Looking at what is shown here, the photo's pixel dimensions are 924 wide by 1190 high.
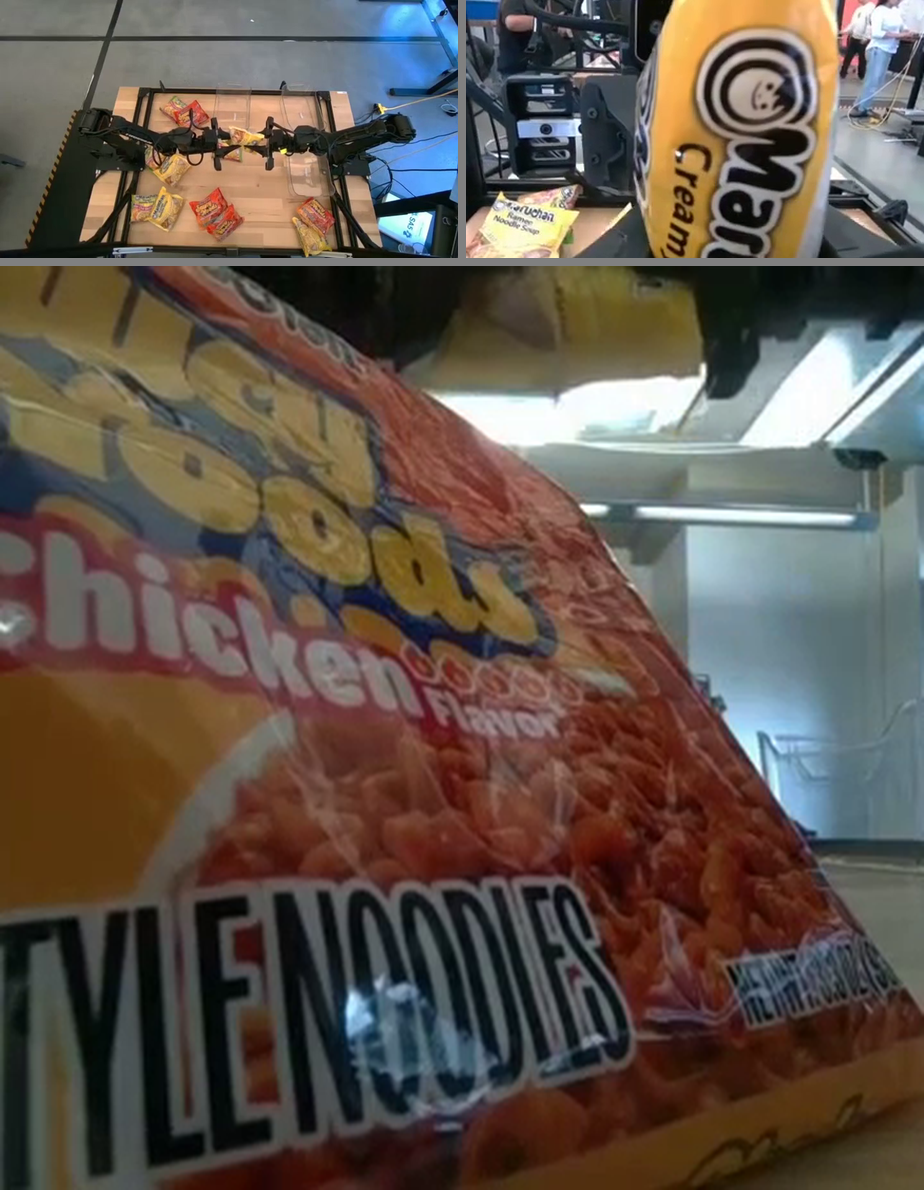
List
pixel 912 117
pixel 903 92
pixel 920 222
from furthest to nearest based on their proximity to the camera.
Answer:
pixel 903 92, pixel 912 117, pixel 920 222

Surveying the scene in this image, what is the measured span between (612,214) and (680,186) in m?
0.555

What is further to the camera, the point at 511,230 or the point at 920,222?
the point at 920,222

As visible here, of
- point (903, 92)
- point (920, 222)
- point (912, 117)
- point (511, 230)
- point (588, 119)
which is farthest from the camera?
point (903, 92)

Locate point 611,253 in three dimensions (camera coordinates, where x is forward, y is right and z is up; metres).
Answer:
(0.062, -0.016, -0.023)

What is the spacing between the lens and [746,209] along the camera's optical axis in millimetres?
59

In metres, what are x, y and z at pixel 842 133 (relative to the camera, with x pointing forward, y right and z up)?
(3.628, 1.524, -0.053)

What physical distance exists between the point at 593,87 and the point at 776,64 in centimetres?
13.5

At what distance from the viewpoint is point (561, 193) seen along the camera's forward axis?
0.525 metres

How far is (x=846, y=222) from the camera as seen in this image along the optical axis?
0.077 meters

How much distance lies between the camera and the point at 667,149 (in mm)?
60

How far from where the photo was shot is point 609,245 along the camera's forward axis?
2.54 inches

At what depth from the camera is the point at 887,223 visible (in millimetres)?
572

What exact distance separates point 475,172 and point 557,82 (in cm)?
49.5

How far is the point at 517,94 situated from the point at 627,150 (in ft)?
0.228

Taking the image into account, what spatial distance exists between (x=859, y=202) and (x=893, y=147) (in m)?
3.062

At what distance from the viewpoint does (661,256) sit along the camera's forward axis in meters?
0.066

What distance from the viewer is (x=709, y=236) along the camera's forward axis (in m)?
0.061

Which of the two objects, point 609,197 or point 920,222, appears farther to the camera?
point 920,222

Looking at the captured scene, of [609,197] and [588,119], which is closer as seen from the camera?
[588,119]

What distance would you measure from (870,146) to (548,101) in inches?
140.31

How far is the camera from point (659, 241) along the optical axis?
0.214 ft

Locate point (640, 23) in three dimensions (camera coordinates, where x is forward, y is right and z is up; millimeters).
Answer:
(192, -31, 59)
